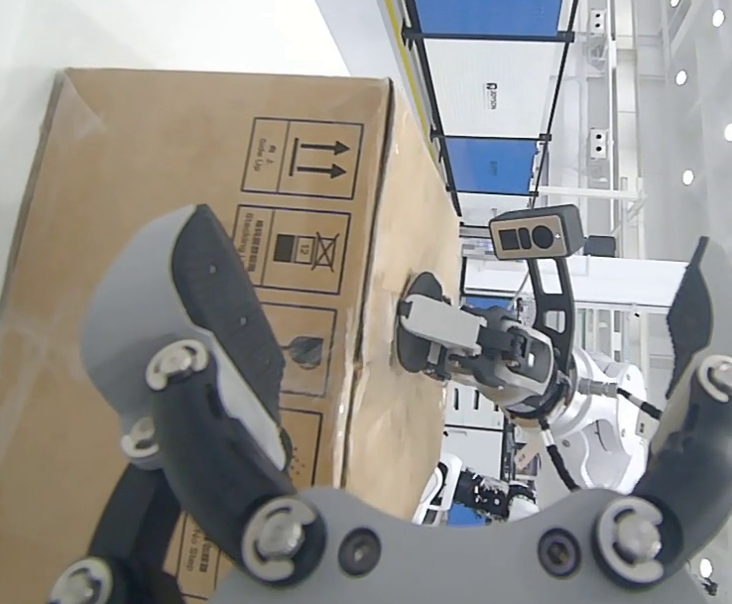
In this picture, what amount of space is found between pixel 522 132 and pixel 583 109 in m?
2.481

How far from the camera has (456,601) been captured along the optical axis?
61mm

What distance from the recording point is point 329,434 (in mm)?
189

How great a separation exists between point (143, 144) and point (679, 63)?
22.672ft

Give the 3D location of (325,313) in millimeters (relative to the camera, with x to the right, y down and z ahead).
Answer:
(-15, 4, 194)

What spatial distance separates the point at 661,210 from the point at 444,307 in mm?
6461

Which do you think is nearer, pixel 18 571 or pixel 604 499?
pixel 604 499

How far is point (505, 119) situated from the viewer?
3.675m

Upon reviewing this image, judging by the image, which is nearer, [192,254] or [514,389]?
[192,254]

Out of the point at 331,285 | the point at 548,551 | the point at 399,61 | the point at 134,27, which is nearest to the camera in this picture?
the point at 548,551

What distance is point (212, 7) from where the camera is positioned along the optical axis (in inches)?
12.60

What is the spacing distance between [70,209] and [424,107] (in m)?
3.882

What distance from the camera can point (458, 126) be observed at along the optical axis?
3.898 metres

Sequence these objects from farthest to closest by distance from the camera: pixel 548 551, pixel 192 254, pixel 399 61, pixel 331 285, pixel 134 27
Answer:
pixel 399 61 > pixel 134 27 > pixel 331 285 > pixel 192 254 > pixel 548 551

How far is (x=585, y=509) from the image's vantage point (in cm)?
6.4

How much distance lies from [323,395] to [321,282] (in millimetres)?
43

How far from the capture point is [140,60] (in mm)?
274

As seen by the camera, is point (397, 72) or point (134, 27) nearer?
point (134, 27)

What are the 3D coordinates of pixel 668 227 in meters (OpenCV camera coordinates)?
(3.841, -0.892, 5.440)

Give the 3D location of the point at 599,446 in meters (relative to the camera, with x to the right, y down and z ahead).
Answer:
(0.179, 0.114, 0.361)

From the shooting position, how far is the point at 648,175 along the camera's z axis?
5.438 m

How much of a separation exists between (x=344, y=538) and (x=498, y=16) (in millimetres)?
3171

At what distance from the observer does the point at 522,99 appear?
3.361 meters
